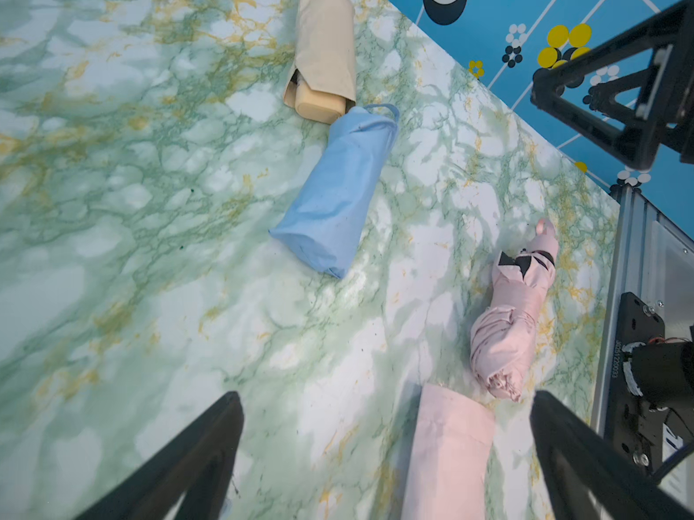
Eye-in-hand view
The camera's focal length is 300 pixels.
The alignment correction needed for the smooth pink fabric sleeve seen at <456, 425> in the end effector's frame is 2.4 inches right and 5.7 inches down.
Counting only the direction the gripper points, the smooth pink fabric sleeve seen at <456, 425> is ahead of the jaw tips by 3.4 inches.
